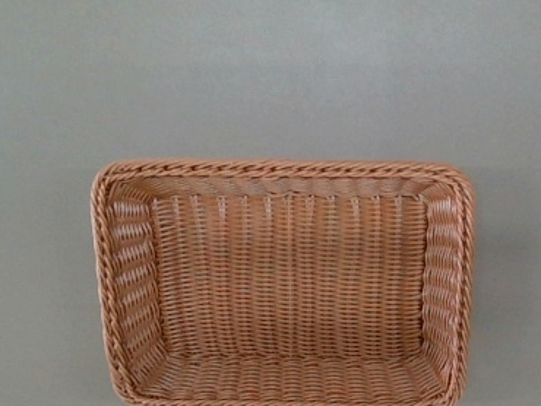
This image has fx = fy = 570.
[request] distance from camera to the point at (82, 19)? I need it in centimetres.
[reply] 56.4 centimetres
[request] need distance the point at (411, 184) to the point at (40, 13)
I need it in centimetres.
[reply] 37.9 centimetres
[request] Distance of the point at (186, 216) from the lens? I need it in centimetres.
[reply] 57.5 centimetres
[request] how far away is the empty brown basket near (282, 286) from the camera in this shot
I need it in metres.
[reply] 0.574 metres
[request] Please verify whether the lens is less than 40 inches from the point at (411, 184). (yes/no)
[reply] yes
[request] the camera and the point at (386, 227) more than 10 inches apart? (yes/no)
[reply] yes
